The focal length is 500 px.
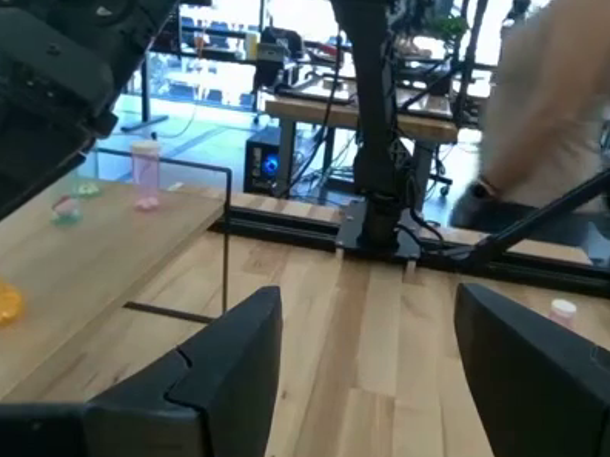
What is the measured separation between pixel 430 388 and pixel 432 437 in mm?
67

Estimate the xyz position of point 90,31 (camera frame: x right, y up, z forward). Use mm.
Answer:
(-123, 113, 287)

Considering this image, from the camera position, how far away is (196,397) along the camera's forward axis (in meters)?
0.061

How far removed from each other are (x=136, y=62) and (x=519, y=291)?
61.5 cm

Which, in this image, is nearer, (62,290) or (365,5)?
(62,290)

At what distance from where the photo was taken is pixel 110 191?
0.502 m

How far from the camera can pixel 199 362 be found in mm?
71

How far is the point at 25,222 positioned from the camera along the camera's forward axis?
1.360 ft

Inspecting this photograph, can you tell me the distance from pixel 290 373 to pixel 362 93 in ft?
1.156

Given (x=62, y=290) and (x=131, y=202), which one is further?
(x=131, y=202)

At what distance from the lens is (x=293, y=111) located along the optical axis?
2157 mm

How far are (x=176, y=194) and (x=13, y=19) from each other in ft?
0.970

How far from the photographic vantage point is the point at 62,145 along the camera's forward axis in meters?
0.269

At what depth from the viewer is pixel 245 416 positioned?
7.6 cm

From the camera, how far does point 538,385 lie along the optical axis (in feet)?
0.234

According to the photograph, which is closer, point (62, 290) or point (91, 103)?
point (91, 103)

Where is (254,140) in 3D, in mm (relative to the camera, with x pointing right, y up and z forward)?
(-290, 512, 2916)

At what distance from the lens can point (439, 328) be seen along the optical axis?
60.2 cm

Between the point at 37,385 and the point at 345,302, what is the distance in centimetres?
42.5

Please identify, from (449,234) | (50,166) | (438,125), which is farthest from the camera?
(438,125)

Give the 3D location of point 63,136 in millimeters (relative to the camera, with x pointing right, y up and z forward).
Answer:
(-128, 49, 268)

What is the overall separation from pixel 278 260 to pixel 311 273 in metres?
0.057

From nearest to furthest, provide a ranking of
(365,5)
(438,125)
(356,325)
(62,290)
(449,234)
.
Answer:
(62,290), (365,5), (356,325), (449,234), (438,125)
